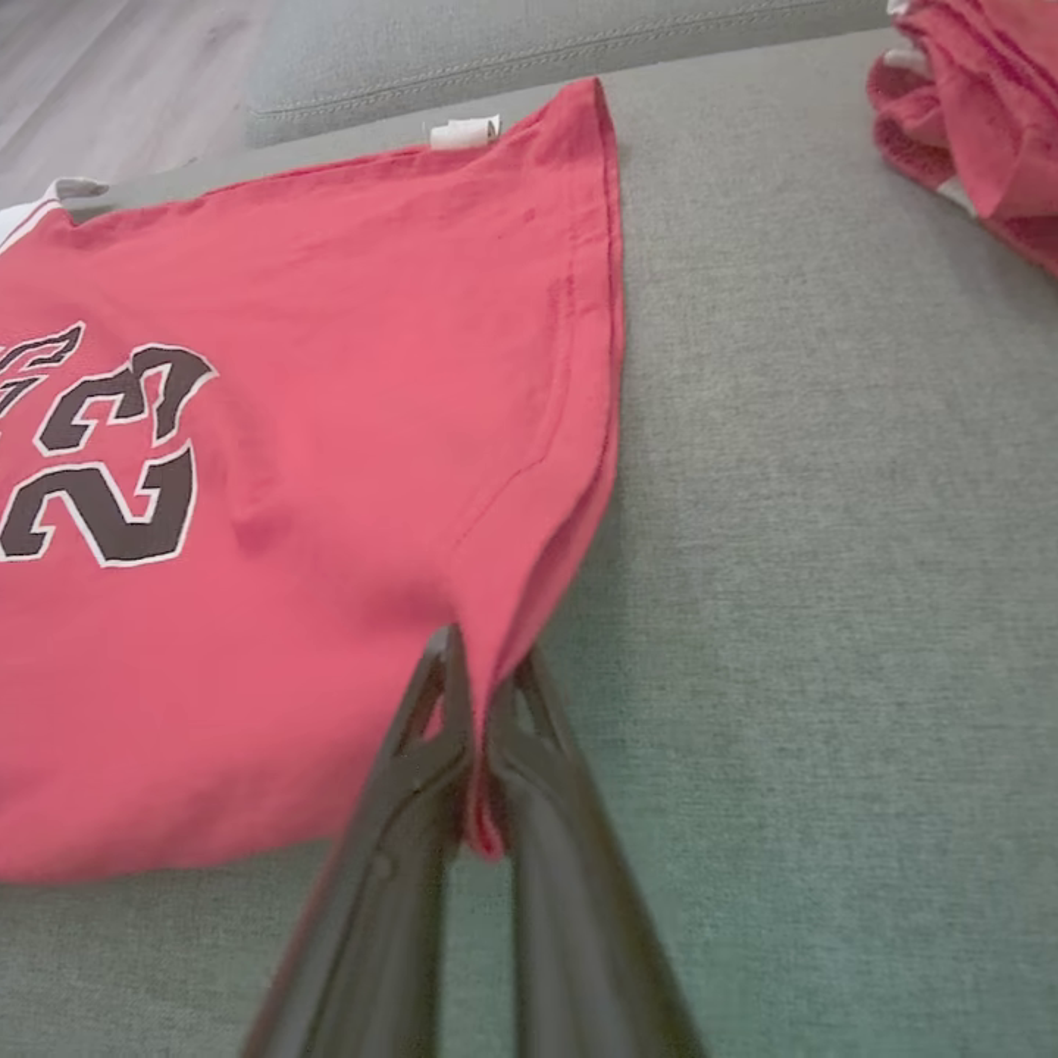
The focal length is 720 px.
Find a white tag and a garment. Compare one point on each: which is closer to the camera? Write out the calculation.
White tag: pixel (466, 134), depth: about 30.6 cm
Garment: pixel (159, 450), depth: about 24.8 cm
Comparison: 24.8 < 30.6
Answer: garment
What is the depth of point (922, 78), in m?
0.255
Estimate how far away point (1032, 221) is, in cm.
21.1
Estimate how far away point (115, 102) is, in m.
1.585
